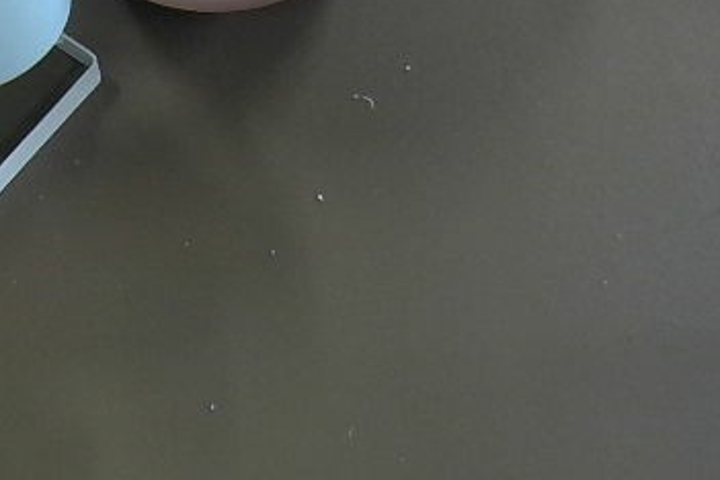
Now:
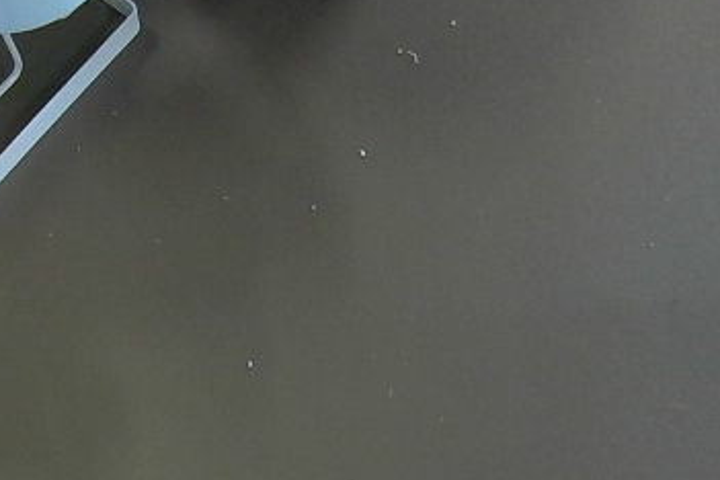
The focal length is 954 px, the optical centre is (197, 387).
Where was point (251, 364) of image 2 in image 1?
[213, 407]
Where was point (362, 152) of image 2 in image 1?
[318, 196]
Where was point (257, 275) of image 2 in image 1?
[218, 320]
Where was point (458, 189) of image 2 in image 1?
[414, 231]
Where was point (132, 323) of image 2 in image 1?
[96, 369]
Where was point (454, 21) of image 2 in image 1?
[408, 65]
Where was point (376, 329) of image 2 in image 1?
[335, 370]
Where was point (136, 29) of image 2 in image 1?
[97, 79]
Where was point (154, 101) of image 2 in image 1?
[116, 149]
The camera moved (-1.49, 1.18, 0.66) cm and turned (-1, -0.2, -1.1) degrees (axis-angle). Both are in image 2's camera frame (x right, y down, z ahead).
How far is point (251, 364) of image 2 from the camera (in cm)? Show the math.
Match in image 1: (213, 407)
Lens distortion: small
Without the rotation = (213, 407) rotated by (1, 0.2, 1.1) degrees = (216, 391)
Parallax in x = 216 - 251 = -35 px
Pixels from centre = 216 - 197 = 19 px
Depth = (focal length * move right - pixels from centre * move ahead) / parallax = (954 * (-1.49) - 19 * 0.66) / (-35) = (-1421.46 - 12.54) / (-35) = -1434 / (-35) = 41.0 cm
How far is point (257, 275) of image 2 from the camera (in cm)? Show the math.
Match in image 1: (218, 320)
Lens distortion: small
Without the rotation = (218, 320) rotated by (1, 0.2, 1.1) degrees = (223, 304)
Parallax in x = 223 - 257 = -34 px
Pixels from centre = 223 - 197 = 26 px
Depth = (focal length * move right - pixels from centre * move ahead) / parallax = (954 * (-1.49) - 26 * 0.66) / (-34) = (-1421.46 - 17.16) / (-34) = -1438.62 / (-34) = 42.3 cm
